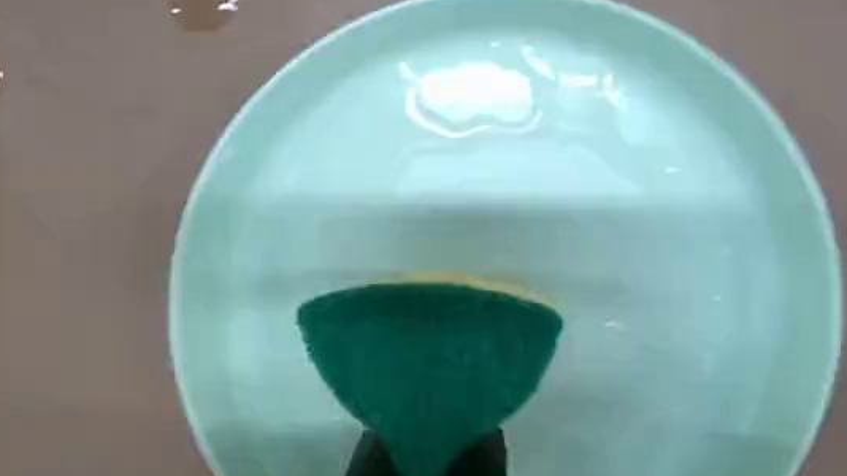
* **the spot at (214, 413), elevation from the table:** 0.6 inches
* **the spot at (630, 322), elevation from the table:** 0.0 inches
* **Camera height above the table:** 7.1 inches
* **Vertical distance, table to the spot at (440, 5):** 0.7 inches
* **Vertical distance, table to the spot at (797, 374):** 0.6 inches
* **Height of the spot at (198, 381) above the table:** 0.7 inches
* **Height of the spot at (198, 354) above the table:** 0.6 inches
